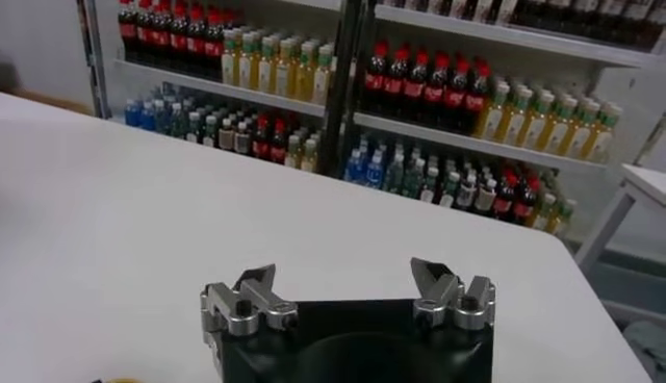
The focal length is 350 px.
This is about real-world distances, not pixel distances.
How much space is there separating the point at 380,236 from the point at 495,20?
3.207 ft

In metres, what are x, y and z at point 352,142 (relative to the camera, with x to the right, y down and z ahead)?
(0.061, -0.215, 1.386)

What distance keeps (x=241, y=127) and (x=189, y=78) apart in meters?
0.260

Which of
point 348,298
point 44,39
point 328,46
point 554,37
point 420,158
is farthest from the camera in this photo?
point 44,39

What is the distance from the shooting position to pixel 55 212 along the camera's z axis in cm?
40.5

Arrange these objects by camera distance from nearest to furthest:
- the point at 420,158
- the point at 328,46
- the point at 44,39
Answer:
the point at 328,46
the point at 420,158
the point at 44,39

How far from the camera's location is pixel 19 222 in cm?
38.1

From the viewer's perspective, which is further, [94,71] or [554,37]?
[94,71]

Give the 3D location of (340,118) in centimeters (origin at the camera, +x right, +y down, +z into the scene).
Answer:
(1.3, -26.7, 119.0)

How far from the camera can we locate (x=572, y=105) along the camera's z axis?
1107mm

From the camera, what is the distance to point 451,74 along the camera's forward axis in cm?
117.7

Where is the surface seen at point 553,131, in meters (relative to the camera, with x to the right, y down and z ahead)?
(0.724, -0.214, 1.147)

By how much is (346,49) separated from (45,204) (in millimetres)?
903

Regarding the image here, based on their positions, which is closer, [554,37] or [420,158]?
[554,37]

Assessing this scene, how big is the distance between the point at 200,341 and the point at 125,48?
1.467 meters

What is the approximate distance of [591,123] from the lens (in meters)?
1.118

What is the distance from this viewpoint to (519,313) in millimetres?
390

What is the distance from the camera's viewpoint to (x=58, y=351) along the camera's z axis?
0.269 metres

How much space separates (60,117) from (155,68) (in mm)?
810

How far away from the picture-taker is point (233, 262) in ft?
1.262

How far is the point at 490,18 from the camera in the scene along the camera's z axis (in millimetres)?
1093

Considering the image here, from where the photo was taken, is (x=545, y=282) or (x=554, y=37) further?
(x=554, y=37)

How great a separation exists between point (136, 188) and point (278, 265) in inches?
9.58
